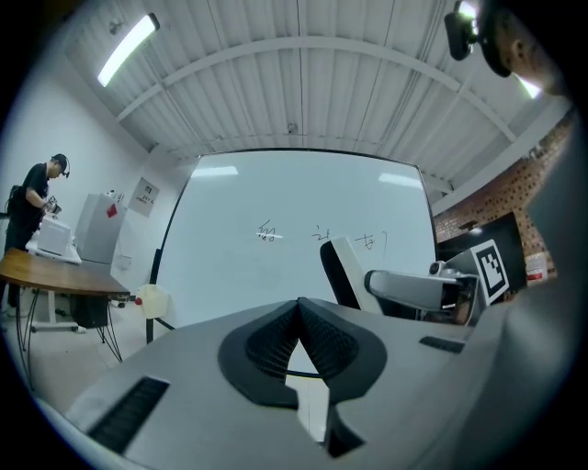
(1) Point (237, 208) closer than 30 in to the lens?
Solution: Yes
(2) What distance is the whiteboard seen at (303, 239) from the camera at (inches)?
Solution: 18.3 in
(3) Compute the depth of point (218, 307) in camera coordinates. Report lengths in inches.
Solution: 16.6 in
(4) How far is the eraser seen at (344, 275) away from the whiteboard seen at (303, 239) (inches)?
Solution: 12.9 in
